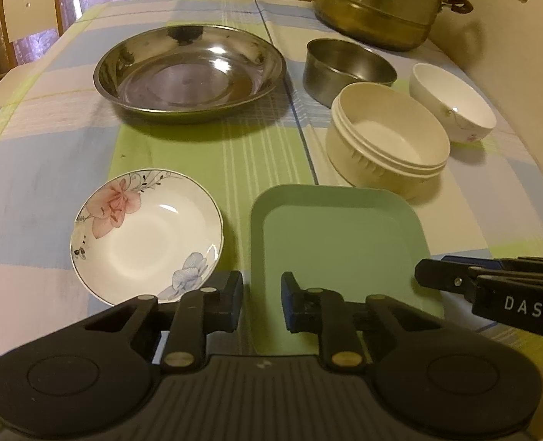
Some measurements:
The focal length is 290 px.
How far off is the flowered saucer from whoever took this picture in centimetres? Number only. Answer "n/a" if you can't see it.
18.9
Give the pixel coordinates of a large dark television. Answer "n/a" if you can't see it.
n/a
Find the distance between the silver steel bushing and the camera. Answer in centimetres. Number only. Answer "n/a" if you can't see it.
n/a
Estimate depth: the spot at column 502, row 238. Answer in centimetres. Number only.
24.3
Determine the additional camera distance of the spot at column 427, row 25 over the spot at column 92, row 255. Answer in centimetres. Number only.
22.8
How far are the spot at column 296, row 207 and the green tray near column 332, row 240 from each other in centimetres? Number only. Answer "n/a" if you can't see it.
3.7
